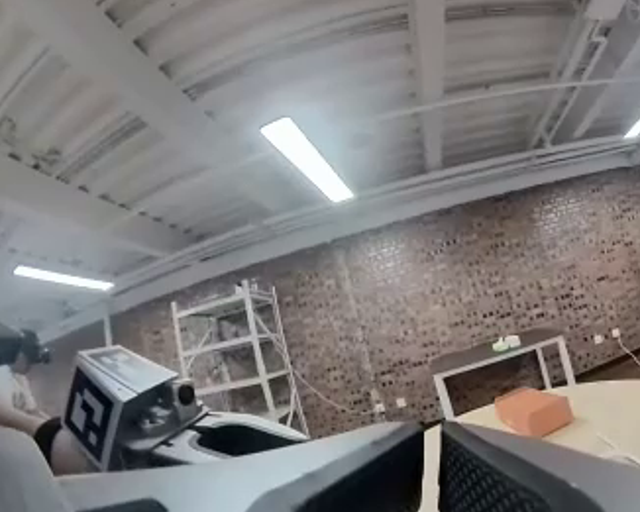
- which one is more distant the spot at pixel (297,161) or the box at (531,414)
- The spot at pixel (297,161) is the more distant one.
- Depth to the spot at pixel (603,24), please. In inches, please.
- Roughly 47.7 inches.
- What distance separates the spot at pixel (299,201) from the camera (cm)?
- I'd estimate 355.4 centimeters.
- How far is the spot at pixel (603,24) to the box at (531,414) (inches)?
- roughly 110.0 inches
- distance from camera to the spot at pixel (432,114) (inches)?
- About 84.8 inches.
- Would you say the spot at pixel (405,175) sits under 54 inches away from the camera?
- No.
